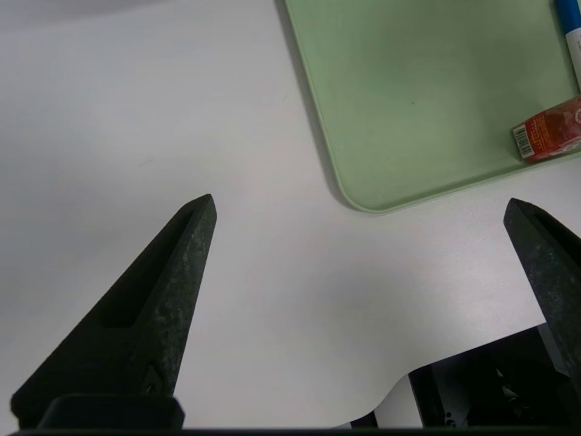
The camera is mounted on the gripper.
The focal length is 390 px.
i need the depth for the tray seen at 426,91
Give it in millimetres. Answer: 341 millimeters.
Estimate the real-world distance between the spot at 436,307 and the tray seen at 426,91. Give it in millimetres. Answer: 194 millimeters.
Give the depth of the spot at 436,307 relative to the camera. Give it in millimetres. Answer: 337 millimeters.
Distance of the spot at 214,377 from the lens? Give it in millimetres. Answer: 330 millimeters.
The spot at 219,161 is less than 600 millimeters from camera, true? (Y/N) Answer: Y.
